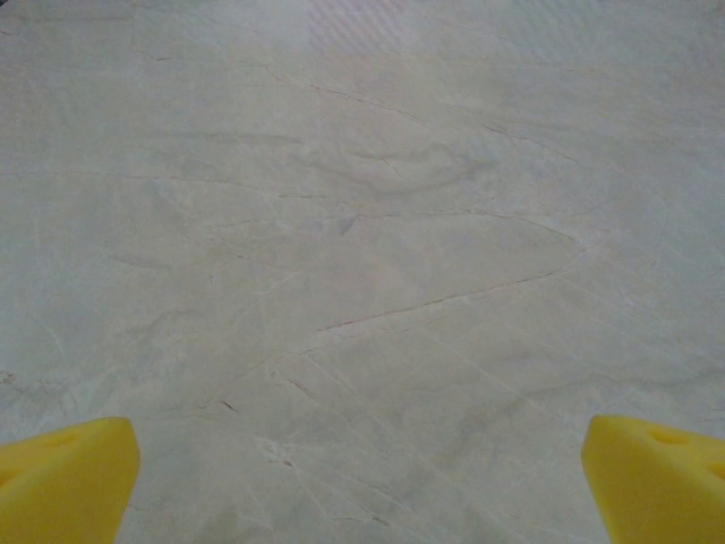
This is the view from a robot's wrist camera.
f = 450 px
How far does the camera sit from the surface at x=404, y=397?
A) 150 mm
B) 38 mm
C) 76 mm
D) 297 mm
A)
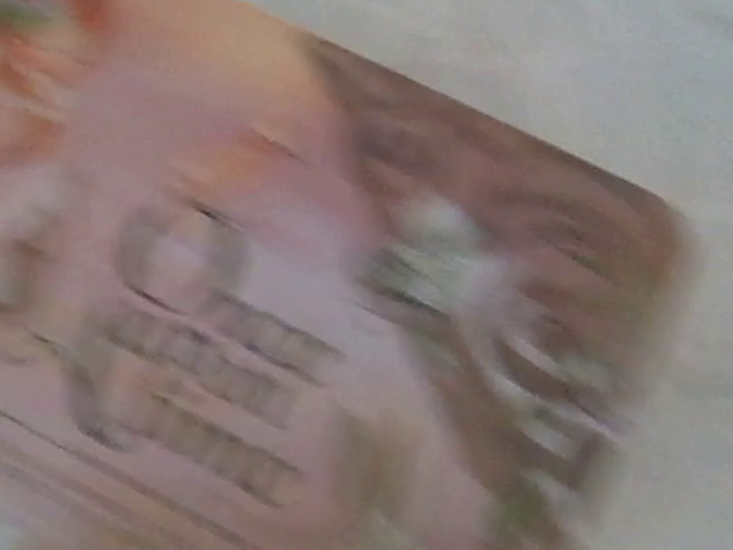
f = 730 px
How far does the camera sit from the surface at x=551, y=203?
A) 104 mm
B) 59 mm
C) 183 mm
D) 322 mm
C)
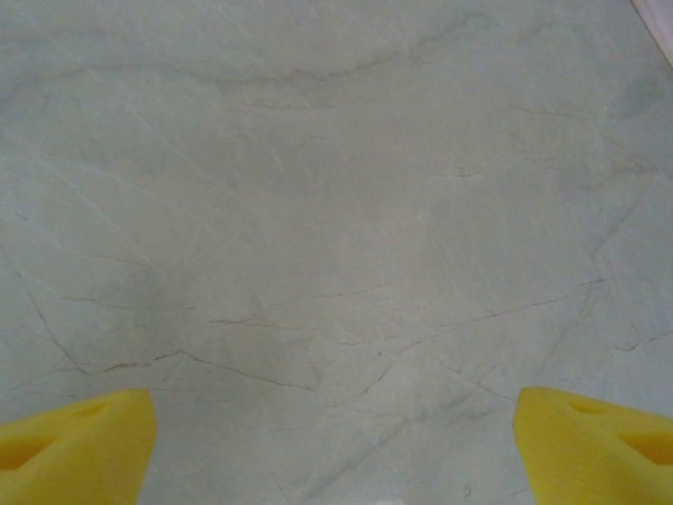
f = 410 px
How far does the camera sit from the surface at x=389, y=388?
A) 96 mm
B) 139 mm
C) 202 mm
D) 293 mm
C)
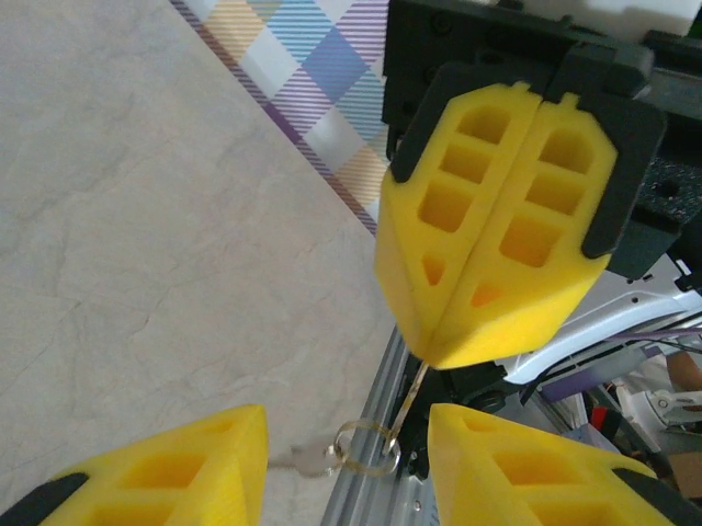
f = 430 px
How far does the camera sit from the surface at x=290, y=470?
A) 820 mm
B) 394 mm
B)
